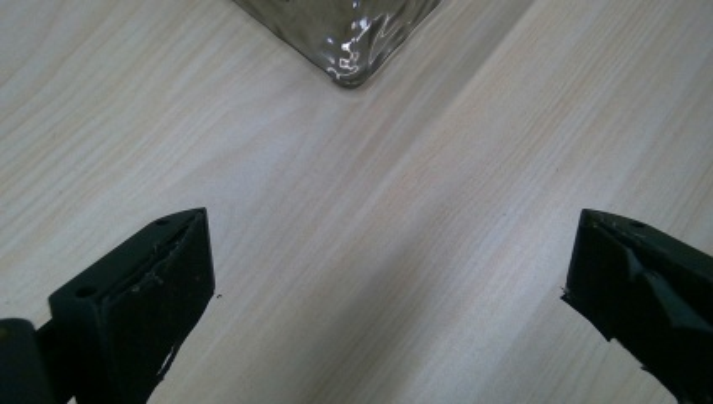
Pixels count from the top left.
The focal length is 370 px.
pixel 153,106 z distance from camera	16.7 centimeters.
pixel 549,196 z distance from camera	16.4 centimeters.
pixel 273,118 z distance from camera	16.7 centimeters.
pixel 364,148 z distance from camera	16.6 centimeters.
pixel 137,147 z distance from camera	16.2 centimeters.
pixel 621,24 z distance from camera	18.6 centimeters.
